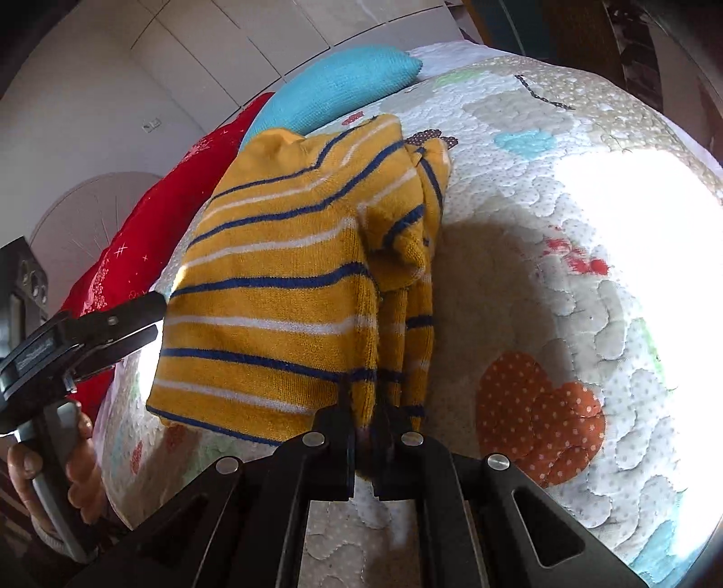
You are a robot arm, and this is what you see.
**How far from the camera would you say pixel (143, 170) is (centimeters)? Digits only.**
123.9

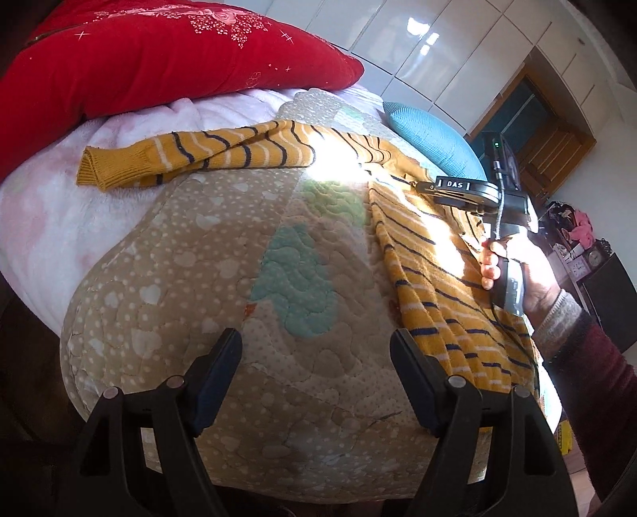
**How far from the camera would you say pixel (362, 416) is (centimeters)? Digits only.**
12.7

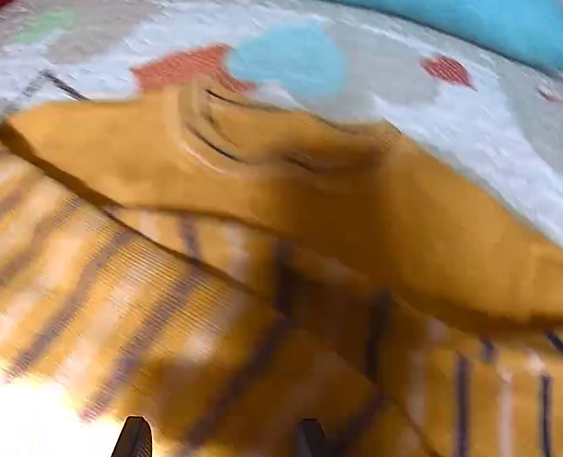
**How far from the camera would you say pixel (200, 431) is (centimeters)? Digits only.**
12.3

